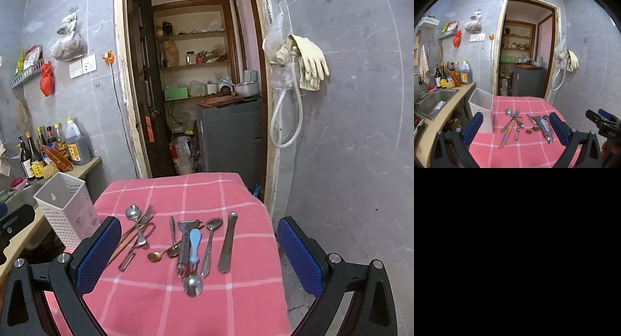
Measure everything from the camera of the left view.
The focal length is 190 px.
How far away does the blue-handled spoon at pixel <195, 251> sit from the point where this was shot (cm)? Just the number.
32.5

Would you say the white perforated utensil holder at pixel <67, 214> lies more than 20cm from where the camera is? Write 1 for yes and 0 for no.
1

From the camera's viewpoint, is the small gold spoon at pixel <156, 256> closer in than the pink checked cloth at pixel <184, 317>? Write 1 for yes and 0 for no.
0

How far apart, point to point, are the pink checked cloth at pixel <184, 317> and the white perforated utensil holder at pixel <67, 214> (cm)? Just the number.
28.8

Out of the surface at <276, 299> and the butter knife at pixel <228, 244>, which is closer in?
surface at <276, 299>

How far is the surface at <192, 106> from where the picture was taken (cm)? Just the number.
204.9

